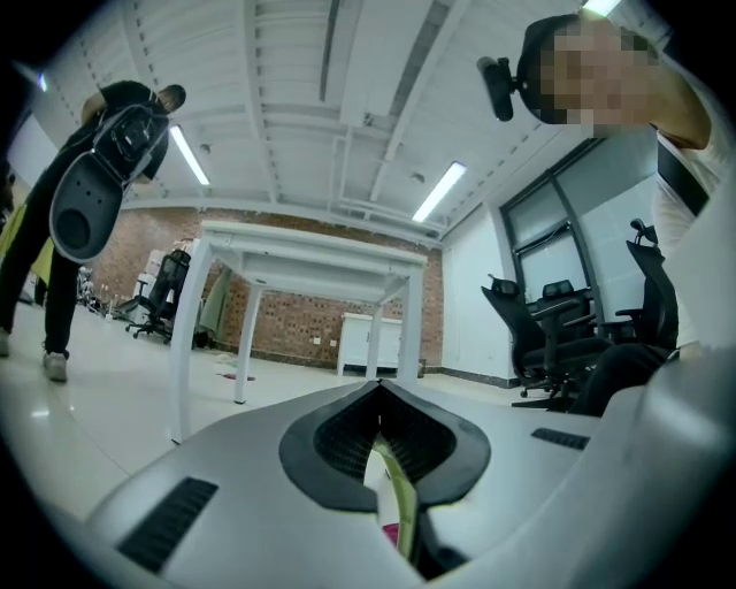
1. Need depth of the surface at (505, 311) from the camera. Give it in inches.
I'd estimate 39.7in.
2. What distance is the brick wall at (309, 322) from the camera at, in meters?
About 2.456m.
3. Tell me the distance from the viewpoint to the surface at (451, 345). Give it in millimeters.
I'd say 2761mm.
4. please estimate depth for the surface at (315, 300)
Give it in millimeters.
2559mm, roughly.
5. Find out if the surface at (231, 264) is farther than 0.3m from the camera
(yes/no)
yes
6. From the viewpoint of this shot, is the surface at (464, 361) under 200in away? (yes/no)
yes
